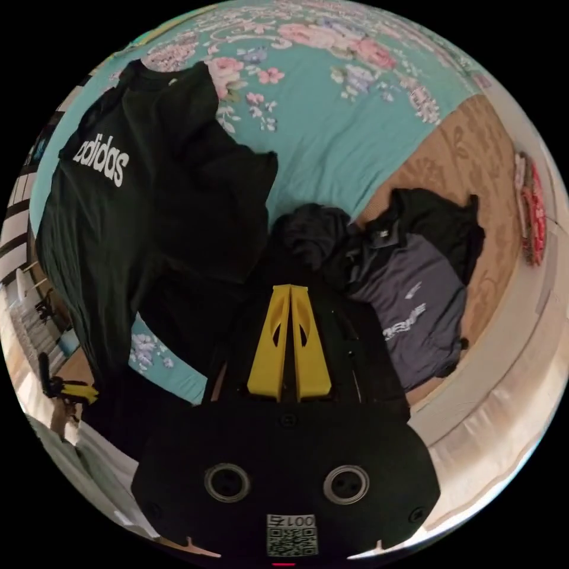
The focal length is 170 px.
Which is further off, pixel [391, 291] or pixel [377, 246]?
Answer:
Pixel [391, 291].
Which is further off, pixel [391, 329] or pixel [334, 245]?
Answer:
Pixel [391, 329].
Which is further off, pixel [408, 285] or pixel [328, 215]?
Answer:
Pixel [408, 285].
